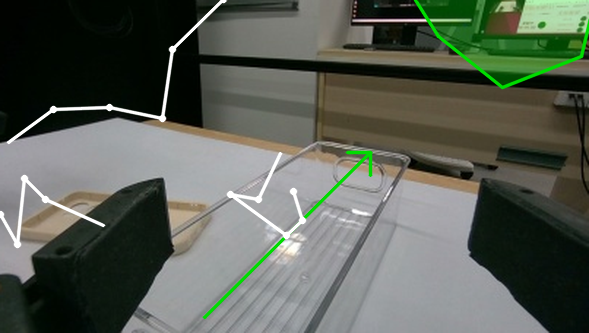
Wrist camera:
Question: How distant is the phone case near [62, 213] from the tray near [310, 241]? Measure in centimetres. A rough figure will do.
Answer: Approximately 26cm.

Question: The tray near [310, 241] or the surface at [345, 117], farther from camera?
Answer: That's the surface at [345, 117].

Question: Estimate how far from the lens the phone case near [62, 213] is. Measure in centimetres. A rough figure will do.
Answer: About 33cm from the camera.

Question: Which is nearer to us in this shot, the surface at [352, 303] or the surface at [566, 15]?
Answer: The nearer one is the surface at [352, 303].

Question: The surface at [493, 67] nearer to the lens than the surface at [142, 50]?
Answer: Yes

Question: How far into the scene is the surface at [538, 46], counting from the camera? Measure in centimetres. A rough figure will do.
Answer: 146cm.

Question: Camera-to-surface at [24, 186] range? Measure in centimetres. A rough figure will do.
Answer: About 39cm.

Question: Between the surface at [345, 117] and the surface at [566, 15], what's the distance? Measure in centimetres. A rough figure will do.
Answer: They're about 96cm apart.

